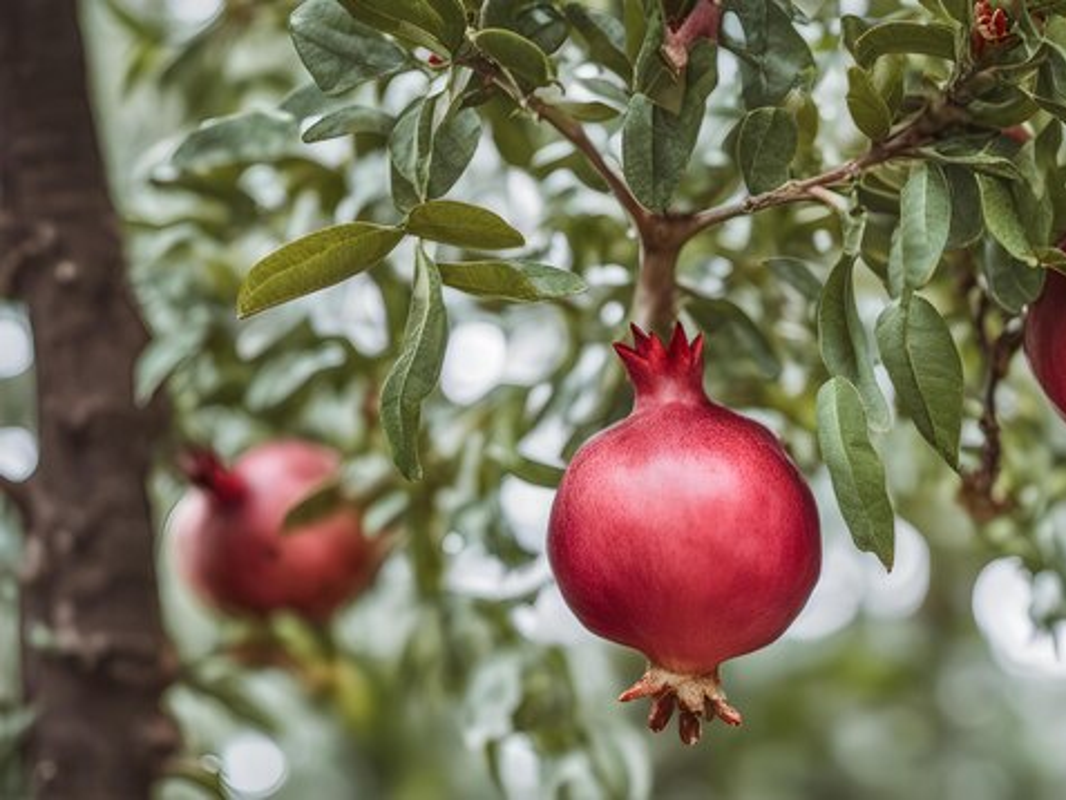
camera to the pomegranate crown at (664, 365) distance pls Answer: 0.827 m
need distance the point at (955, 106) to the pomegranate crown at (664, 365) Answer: 0.122 m
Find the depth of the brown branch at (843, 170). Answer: 0.802 m
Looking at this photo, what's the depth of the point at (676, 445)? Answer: 0.783 m
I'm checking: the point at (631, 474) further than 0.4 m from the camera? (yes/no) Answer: yes
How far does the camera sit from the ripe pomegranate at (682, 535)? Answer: 0.768 m
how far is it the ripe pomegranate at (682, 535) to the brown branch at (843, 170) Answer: 0.125 m
